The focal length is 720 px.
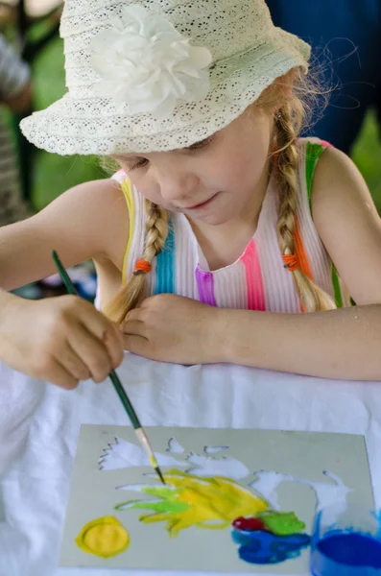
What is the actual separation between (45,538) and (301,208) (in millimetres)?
619

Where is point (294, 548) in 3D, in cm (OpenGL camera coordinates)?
(8, -20, -56)

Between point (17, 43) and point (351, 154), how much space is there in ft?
2.72

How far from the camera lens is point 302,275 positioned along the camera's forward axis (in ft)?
3.37

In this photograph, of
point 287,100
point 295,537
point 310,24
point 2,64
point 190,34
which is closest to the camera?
point 295,537

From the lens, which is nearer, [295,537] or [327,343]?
[295,537]

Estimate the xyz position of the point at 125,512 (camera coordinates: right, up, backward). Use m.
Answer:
(-0.05, -0.19, -0.60)

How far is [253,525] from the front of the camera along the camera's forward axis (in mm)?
591

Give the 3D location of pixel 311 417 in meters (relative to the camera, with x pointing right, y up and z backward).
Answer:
(0.12, -0.13, -0.73)

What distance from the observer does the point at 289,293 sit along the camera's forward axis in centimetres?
104

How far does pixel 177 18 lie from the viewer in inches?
28.9

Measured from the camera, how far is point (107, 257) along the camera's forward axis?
3.67 feet

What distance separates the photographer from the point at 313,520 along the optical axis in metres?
0.59

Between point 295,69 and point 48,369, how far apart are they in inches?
20.0

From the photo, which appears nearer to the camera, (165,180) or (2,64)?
(165,180)

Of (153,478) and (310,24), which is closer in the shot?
(153,478)

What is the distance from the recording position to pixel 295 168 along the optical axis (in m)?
1.03

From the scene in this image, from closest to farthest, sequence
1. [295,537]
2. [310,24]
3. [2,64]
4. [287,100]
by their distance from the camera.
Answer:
[295,537]
[287,100]
[310,24]
[2,64]

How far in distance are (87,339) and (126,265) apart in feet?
1.29

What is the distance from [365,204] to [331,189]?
5cm

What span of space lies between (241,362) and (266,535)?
258 mm

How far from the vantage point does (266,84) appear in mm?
770

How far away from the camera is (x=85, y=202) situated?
1030mm
